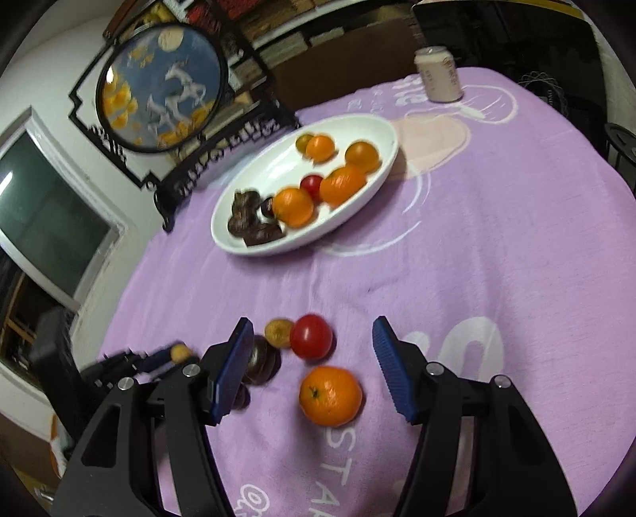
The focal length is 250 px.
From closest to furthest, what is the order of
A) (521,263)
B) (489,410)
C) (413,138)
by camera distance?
(489,410) → (521,263) → (413,138)

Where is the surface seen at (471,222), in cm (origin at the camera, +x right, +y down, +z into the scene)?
(12.2, -2.9, 16.1)

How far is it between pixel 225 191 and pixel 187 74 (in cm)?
29.0

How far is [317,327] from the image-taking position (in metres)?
0.155

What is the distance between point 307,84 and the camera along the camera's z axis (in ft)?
3.044

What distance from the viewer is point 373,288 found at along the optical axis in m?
0.177

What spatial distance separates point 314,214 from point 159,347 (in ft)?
0.866

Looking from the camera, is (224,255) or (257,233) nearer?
(257,233)

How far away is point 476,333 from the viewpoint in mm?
117

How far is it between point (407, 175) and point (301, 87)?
1.030m

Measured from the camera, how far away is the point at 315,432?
132 mm

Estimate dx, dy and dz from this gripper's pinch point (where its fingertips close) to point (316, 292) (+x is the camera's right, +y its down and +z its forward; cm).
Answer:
(0.0, -1.0, 7.1)

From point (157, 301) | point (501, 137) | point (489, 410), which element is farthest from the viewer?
point (157, 301)

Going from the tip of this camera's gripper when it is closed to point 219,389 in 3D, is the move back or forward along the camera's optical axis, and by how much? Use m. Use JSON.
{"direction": "back", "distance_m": 0.060}

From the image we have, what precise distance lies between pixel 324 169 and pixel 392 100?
232 mm

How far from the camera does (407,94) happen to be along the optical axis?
0.358 meters

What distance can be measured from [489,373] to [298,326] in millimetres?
126

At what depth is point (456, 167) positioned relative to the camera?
0.660 feet

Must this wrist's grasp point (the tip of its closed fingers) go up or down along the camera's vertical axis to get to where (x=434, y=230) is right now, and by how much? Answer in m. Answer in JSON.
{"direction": "up", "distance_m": 0.060}

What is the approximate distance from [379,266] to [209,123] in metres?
0.466

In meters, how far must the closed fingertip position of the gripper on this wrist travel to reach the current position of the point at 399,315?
0.061

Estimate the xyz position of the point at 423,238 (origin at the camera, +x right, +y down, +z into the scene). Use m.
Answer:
(0.086, -0.017, 0.179)

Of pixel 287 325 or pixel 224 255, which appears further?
pixel 224 255

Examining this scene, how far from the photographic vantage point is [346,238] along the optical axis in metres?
0.219

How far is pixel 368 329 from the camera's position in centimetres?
16.0

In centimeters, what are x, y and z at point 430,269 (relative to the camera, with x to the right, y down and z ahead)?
(8.2, 0.7, 16.1)
